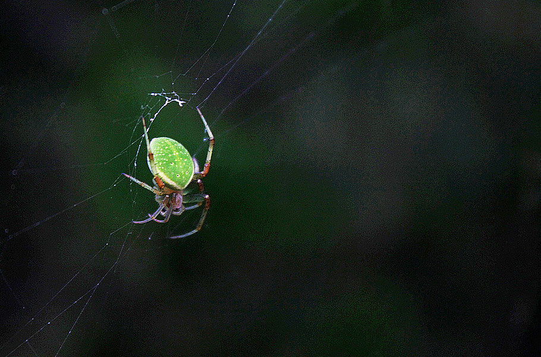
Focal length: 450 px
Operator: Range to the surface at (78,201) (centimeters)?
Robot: Roughly 8.2 centimeters
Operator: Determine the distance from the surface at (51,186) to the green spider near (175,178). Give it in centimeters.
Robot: Roughly 2.5 centimeters
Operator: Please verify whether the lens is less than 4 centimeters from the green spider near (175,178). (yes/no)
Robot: No
